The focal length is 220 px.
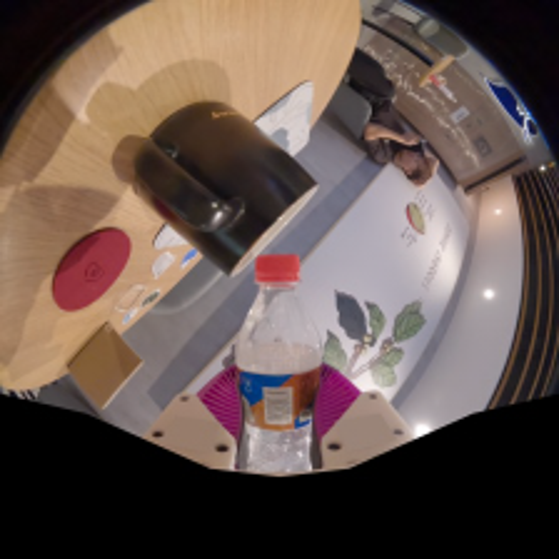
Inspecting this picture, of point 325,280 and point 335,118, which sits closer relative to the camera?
point 325,280

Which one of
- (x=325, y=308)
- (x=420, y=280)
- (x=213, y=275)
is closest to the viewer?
(x=213, y=275)

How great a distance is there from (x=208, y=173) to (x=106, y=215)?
12.1 centimetres

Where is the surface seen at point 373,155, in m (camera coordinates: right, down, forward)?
(0.734, -0.965, 1.406)

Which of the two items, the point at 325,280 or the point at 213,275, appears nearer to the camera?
the point at 213,275

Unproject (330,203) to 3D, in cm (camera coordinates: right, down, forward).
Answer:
(32.8, -48.5, 132.6)

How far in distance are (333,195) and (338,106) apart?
707mm

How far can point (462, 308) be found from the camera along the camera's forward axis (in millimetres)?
1437

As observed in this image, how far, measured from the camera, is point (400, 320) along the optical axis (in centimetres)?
129.7

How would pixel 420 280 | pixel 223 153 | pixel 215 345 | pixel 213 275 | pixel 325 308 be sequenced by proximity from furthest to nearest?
pixel 420 280 > pixel 325 308 > pixel 215 345 > pixel 213 275 > pixel 223 153

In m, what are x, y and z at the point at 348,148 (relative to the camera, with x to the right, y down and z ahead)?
(0.531, -1.011, 1.419)

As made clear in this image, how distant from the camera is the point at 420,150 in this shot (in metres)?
1.25

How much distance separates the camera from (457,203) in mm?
1602

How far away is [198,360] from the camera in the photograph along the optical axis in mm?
1083

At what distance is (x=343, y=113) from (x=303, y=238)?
98.9 centimetres

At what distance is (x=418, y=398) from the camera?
1.27 meters

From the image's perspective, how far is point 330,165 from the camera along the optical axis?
136.7 centimetres

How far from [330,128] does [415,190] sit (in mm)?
874

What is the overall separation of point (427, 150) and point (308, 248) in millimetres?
1986

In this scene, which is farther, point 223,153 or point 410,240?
point 410,240

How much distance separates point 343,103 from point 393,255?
1.12 metres

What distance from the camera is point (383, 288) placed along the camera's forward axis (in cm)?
129.4

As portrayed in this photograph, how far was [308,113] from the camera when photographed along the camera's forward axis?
301mm
